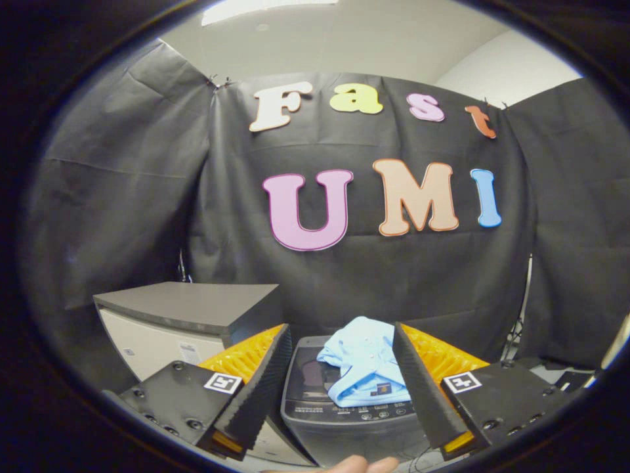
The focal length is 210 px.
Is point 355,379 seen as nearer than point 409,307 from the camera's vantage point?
Yes

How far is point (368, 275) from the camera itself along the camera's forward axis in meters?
0.691

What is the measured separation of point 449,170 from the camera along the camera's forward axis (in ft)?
2.237

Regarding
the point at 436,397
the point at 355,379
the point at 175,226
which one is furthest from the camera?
the point at 175,226

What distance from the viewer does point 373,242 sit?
0.692 meters

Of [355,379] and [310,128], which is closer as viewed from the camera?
[355,379]

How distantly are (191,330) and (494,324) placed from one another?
3.620ft

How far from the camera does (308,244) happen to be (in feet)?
2.317

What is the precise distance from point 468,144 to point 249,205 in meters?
0.957

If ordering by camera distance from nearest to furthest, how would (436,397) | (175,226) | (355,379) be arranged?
(436,397) → (355,379) → (175,226)

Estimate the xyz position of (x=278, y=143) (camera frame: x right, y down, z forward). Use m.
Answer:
(-0.145, -0.391, 0.721)

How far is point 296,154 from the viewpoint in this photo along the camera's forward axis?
715mm

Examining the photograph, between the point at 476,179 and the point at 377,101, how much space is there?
56.7cm

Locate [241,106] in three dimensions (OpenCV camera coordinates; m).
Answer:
(-0.354, -0.653, 0.744)

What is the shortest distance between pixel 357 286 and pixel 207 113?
40.56 inches

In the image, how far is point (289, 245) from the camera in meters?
0.711

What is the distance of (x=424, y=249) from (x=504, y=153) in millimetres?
768

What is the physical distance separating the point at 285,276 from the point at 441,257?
22.12 inches

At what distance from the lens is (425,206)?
2.226 feet

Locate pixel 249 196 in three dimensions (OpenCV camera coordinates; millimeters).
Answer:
(-235, -160, 725)

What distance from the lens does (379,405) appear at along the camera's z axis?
0.250 meters

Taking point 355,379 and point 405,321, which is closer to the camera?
point 355,379

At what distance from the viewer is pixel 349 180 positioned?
27.42 inches
